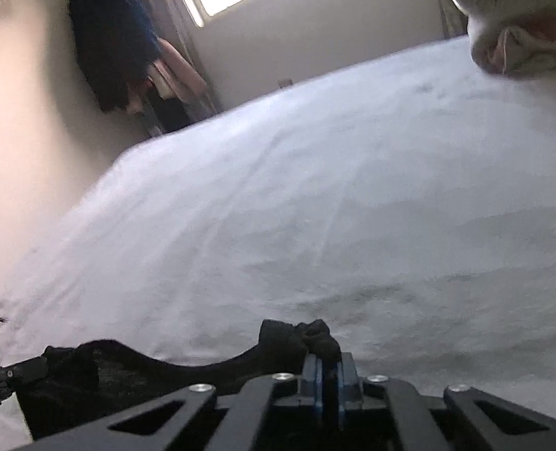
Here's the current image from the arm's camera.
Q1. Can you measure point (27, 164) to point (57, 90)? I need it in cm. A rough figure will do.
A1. 51 centimeters

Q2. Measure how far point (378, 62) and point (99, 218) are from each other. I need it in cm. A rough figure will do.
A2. 89 centimeters

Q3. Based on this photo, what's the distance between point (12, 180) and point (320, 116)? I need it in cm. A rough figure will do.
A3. 166 centimeters

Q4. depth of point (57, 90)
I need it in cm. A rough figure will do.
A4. 185 centimeters

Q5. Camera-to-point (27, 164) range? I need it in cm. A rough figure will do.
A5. 166 centimeters

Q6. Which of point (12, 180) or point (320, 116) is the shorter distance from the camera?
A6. Point (320, 116)

